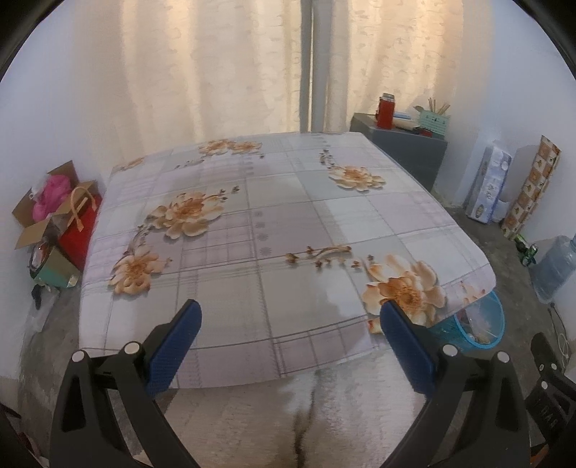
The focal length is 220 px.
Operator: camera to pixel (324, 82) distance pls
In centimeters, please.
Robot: ~85.3 centimeters
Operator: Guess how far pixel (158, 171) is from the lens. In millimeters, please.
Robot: ~459 millimeters
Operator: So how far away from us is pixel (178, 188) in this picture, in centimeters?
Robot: ~39.9 centimeters
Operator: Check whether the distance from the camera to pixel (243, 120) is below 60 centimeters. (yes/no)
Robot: No
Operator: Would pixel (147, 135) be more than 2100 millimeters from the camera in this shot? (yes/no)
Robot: No
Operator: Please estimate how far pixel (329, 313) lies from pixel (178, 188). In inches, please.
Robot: ~14.4 inches
